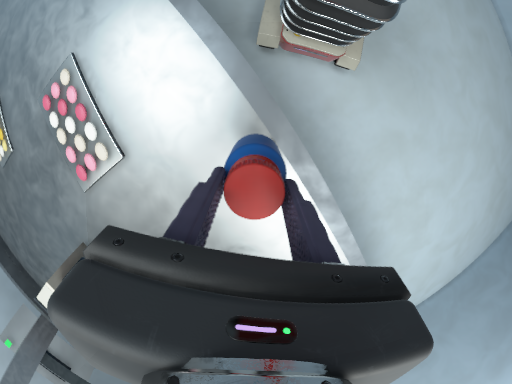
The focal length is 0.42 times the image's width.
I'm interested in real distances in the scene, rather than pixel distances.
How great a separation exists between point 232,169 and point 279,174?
3.6cm

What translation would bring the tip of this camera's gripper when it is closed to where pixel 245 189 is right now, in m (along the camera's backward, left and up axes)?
(0.047, 0.006, -0.006)

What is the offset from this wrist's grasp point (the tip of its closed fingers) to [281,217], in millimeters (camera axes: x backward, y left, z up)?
(-155, -45, -51)

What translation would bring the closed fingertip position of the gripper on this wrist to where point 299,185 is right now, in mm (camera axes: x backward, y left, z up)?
(-131, -71, 3)

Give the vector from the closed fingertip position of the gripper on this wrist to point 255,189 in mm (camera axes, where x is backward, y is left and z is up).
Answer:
(47, -2, -6)

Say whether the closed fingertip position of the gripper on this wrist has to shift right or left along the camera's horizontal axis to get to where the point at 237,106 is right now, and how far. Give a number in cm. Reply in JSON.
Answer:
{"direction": "left", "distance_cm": 2.4}

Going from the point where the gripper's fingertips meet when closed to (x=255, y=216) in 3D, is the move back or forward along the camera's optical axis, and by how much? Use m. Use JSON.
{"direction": "back", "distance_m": 0.038}

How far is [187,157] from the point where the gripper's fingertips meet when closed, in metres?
0.161

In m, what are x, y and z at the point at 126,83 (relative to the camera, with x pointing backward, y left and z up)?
(-0.270, 0.205, 0.172)

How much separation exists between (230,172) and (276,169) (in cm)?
3.6

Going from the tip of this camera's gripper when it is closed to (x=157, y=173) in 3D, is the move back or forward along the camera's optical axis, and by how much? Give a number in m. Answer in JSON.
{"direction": "forward", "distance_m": 0.123}

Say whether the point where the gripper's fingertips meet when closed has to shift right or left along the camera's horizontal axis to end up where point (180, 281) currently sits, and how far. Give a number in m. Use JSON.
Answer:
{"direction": "left", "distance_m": 0.021}

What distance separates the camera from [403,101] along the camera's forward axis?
1027 millimetres

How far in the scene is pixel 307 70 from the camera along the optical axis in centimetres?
99.3

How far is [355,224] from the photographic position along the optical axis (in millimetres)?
1365

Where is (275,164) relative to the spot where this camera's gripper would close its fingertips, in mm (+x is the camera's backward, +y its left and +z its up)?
(28, -18, 16)

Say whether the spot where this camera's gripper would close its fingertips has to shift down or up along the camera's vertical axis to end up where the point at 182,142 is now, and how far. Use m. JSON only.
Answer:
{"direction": "up", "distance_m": 0.068}

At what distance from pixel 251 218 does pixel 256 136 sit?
9.9 cm

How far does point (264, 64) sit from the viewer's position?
0.985 metres

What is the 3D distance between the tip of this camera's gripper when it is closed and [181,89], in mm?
192
